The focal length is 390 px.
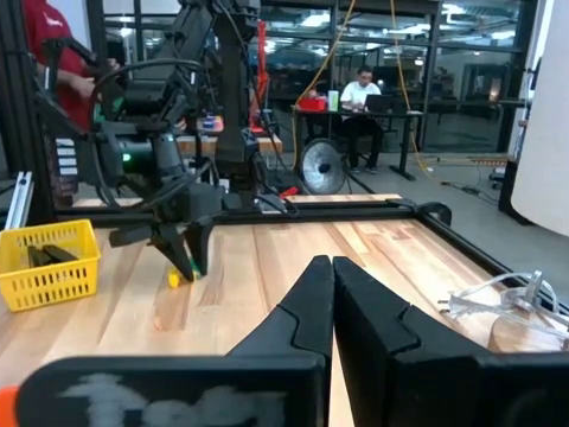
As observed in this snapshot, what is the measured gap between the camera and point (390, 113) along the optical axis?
11.172ft

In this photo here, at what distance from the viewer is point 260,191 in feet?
2.515

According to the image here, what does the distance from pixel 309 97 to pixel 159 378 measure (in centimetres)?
346.6

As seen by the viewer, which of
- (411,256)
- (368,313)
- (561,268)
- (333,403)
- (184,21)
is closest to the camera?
(368,313)

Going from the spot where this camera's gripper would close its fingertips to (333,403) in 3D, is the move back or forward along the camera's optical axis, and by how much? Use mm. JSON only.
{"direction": "forward", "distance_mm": 241}

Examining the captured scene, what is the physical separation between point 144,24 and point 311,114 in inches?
65.90

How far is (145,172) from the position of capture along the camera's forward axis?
0.488 meters

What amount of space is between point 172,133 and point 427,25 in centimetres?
366.4

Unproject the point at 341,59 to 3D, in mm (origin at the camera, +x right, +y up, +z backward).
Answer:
(523, 1386, -3449)

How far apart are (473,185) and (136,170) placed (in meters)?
3.866

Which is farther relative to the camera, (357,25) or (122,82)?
(357,25)

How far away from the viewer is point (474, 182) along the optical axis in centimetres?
376.7

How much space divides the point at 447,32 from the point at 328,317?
13.816ft

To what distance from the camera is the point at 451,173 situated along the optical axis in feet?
12.503

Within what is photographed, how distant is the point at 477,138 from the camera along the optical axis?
380.4 centimetres

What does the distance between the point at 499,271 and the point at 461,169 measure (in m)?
3.615

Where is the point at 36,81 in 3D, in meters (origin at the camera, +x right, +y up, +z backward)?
(-0.420, 0.224, -0.670)

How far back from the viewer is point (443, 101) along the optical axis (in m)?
3.692

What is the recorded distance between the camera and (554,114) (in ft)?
0.930

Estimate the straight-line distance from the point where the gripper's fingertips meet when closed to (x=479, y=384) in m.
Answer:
0.071

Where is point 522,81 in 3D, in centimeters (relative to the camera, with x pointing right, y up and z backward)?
(236.1, 131.2, -367.1)

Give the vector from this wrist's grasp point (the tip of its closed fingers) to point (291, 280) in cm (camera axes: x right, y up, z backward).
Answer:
(-0.6, -7.9, -45.5)

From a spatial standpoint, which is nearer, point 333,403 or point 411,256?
point 333,403

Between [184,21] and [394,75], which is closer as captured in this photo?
[184,21]

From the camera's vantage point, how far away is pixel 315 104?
3.338 metres

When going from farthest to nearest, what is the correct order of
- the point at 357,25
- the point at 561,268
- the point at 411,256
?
the point at 357,25, the point at 561,268, the point at 411,256

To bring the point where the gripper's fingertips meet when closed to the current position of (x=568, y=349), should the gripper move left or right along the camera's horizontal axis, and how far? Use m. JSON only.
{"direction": "right", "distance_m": 0.263}
